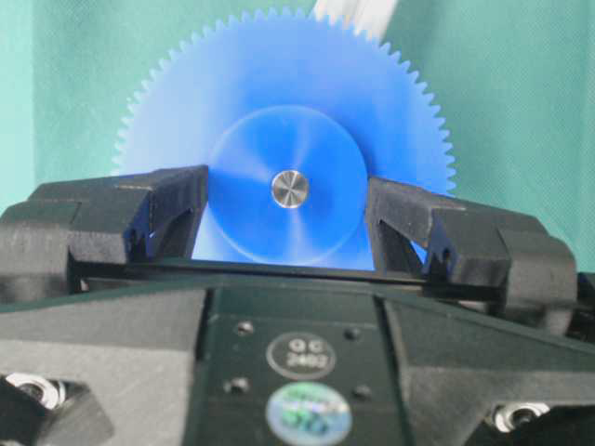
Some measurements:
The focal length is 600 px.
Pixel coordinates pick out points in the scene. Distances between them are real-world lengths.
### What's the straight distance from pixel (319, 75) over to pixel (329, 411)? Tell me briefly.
~11.9 cm

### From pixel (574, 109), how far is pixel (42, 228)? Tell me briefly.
23.8 cm

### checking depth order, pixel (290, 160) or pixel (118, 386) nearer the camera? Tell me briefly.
Pixel (118, 386), it seems.

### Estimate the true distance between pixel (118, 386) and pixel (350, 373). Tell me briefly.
Best guess: 3.3 cm.

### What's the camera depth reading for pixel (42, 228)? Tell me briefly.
The depth is 11.5 cm.

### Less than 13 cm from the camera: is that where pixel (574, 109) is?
No

